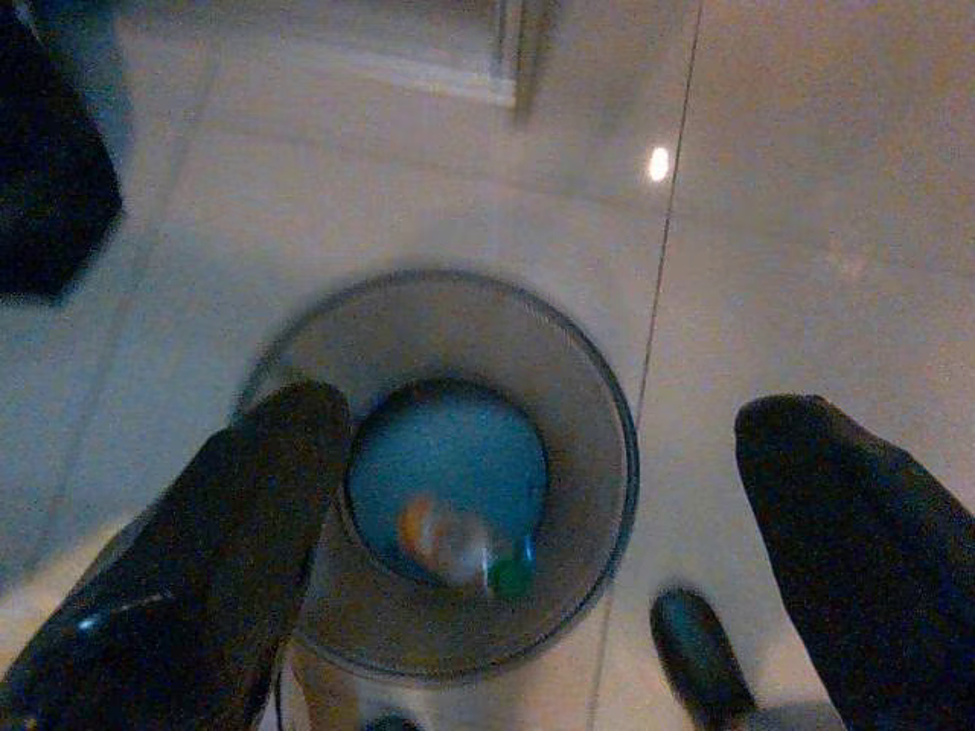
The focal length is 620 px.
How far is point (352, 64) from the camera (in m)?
0.690
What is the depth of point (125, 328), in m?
0.637
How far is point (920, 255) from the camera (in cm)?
67.3
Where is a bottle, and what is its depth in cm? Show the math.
Pixel: (448, 541)
Endpoints: (449, 586), (477, 518)
Size in pixels = √((477 - 449)² + (586 - 518)²) = 74 px
Real size ≈ 6.5 cm
Distance = focal length × real size / size in pixels = 620 × 6.5 / 74 = 54.5 cm
